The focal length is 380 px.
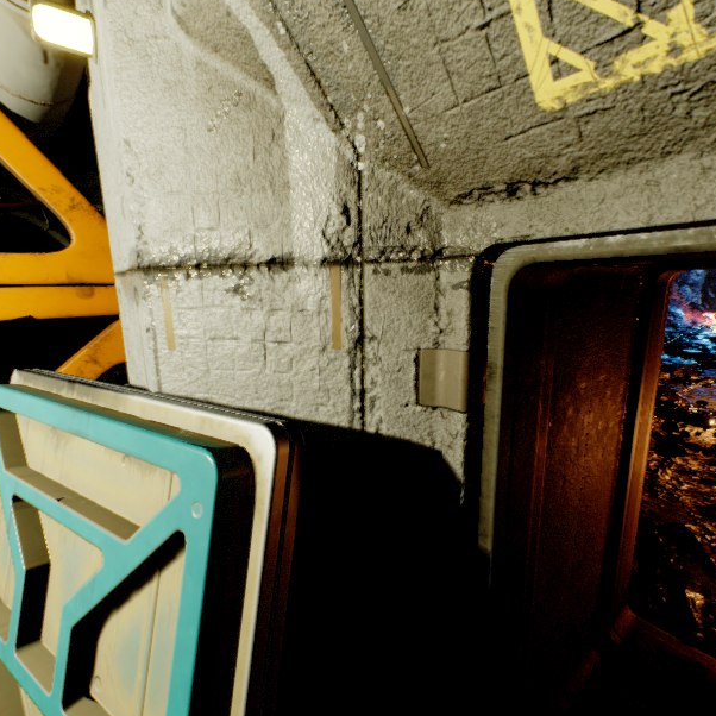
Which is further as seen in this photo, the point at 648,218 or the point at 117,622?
the point at 117,622

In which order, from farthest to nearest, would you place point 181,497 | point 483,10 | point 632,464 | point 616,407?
1. point 632,464
2. point 616,407
3. point 181,497
4. point 483,10

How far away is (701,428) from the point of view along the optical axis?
5.79 m

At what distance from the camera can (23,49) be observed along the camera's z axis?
6.22ft

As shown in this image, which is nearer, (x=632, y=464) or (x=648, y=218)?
(x=648, y=218)

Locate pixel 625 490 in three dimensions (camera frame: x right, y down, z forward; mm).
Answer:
(1568, 783, 2247)

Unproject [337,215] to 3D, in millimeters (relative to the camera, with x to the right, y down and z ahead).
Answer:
(-67, -444, 1201)

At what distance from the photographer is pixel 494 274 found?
1158 mm

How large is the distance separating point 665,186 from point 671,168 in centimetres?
3

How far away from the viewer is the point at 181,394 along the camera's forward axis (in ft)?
4.78

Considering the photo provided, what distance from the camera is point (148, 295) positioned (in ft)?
4.62

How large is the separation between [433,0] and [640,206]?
1.87ft

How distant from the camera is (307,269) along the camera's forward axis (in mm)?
1254

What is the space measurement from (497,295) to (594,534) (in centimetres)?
180

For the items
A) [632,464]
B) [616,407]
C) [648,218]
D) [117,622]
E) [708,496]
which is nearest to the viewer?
[648,218]

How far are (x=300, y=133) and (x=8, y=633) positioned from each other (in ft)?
6.41

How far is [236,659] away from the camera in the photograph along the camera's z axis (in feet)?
3.00

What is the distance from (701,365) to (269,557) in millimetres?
12229

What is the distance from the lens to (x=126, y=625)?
1.09 meters

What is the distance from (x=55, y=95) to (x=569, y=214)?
2820 mm

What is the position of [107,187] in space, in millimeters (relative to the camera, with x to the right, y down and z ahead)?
(-1101, -747, 1670)

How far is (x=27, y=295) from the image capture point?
7.58ft

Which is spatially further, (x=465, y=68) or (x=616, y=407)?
(x=616, y=407)
